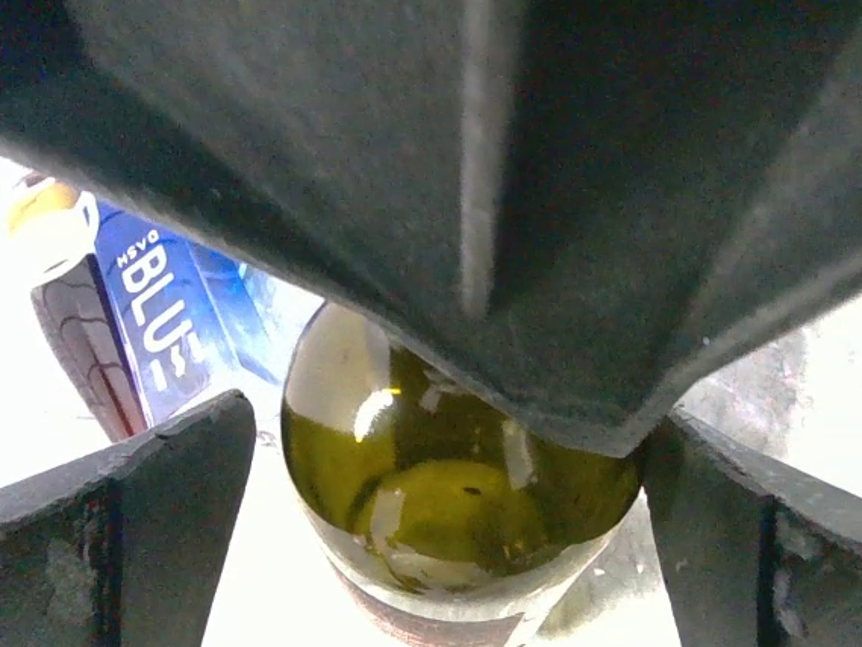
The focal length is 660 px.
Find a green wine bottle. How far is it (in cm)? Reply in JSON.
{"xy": [465, 514], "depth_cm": 10.4}
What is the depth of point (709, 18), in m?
0.034
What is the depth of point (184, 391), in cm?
33.1
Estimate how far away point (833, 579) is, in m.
0.069
